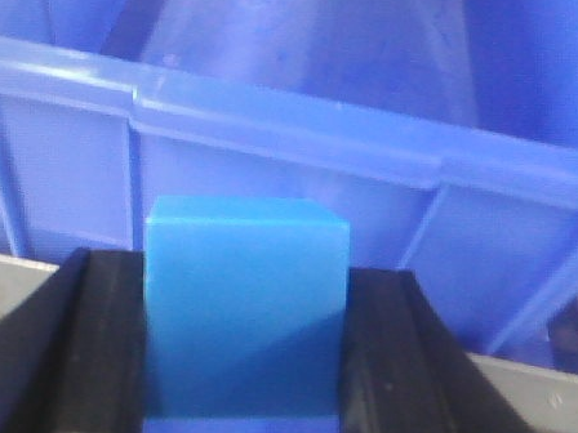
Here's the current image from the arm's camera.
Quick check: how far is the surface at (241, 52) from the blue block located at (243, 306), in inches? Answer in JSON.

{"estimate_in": 17.9}

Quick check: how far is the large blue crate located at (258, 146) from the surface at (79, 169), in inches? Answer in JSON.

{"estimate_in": 4.0}

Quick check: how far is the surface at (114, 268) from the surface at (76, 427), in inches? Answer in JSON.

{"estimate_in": 1.4}

